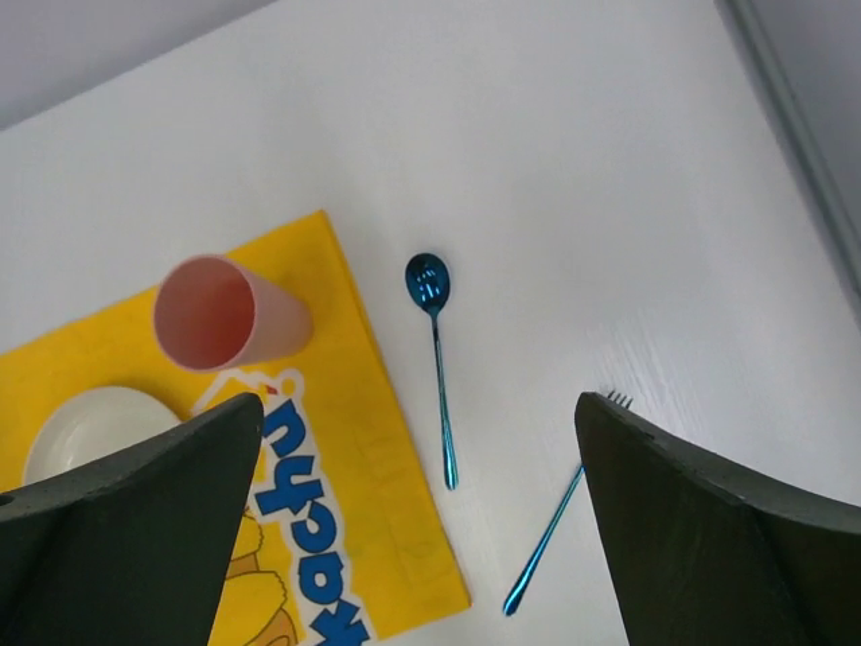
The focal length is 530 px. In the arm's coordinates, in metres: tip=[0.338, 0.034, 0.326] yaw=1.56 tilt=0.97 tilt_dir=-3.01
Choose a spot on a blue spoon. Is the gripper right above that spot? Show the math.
Blue spoon: pixel (428, 283)
Going straight down, the gripper lands at: (495, 382)
Offset right in the image ~ -0.055 m
Offset up in the image ~ 0.084 m
Image right, in the arm's axes = (cos(yaw), sin(yaw)) = (cos(1.56), sin(1.56)) = (0.011, 1.000)
Image up, in the arm's axes = (-sin(yaw), cos(yaw)) = (-1.000, 0.011)
Move = offset right * image right + offset up * image up = -0.055 * (0.011, 1.000) + 0.084 * (-1.000, 0.011) = (-0.085, -0.054) m
Target = tip + move = (0.338, 0.034) + (-0.085, -0.054) = (0.253, -0.020) m
Length of the move = sqrt((-0.085)**2 + (-0.054)**2) = 0.101 m
Lined up (within 0.02 m)? 0.101 >= 0.02, so no
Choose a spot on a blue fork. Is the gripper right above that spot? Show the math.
Blue fork: pixel (513, 602)
Going straight down, the gripper lands at: (495, 382)
Offset right in the image ~ 0.015 m
Offset up in the image ~ -0.189 m
Image right, in the arm's axes = (cos(yaw), sin(yaw)) = (cos(1.56), sin(1.56)) = (0.011, 1.000)
Image up, in the arm's axes = (-sin(yaw), cos(yaw)) = (-1.000, 0.011)
Move = offset right * image right + offset up * image up = 0.015 * (0.011, 1.000) + (-0.189) * (-1.000, 0.011) = (0.189, 0.013) m
Target = tip + move = (0.338, 0.034) + (0.189, 0.013) = (0.527, 0.047) m
Length of the move = sqrt(0.189**2 + 0.013**2) = 0.189 m
Lined up (within 0.02 m)? 0.189 >= 0.02, so no
